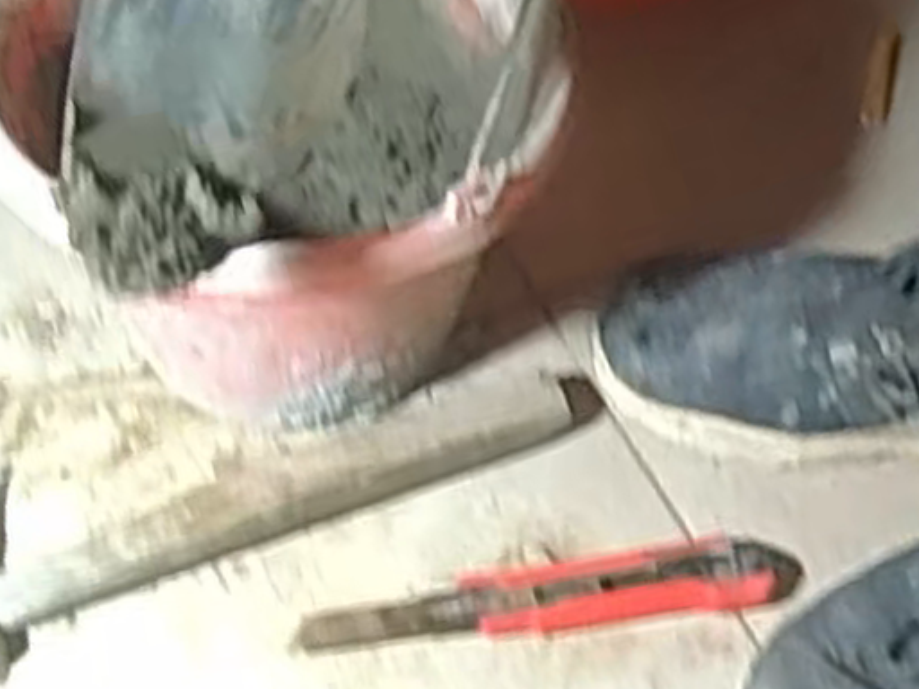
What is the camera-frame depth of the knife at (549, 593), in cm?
60.5
